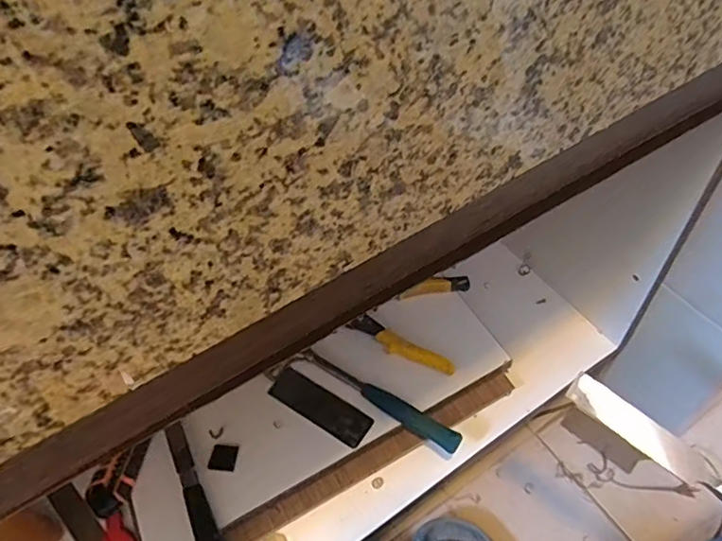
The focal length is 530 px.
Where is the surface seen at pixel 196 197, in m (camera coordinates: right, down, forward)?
(-0.044, -0.020, 0.147)

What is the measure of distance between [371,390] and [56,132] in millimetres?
573

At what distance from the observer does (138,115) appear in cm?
12.4

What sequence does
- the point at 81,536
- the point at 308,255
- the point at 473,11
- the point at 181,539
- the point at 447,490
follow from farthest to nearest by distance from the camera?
the point at 447,490 > the point at 81,536 > the point at 181,539 > the point at 308,255 > the point at 473,11

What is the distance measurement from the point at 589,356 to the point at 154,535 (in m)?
0.571

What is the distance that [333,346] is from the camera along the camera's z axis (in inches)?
27.23

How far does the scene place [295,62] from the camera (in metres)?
0.136

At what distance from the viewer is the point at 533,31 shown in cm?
17.5

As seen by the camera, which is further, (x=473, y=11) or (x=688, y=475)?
(x=688, y=475)

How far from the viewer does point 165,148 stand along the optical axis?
0.133m

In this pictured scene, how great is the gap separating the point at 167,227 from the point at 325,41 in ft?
0.213

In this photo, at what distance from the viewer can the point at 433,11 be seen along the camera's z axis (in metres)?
0.149

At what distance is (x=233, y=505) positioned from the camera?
594mm

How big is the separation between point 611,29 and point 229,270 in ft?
0.545

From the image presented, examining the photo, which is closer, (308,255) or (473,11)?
(473,11)

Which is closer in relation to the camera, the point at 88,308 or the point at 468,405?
the point at 88,308

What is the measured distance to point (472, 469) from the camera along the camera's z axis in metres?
0.783

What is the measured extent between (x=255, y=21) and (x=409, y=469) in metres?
0.600

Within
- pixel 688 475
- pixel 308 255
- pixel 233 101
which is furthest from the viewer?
pixel 688 475

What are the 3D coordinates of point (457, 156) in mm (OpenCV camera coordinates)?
(36, -42, 196)

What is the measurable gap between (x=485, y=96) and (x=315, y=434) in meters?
0.536

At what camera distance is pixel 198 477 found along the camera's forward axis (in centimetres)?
61.0

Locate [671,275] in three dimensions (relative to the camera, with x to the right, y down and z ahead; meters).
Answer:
(0.354, 0.006, 0.589)
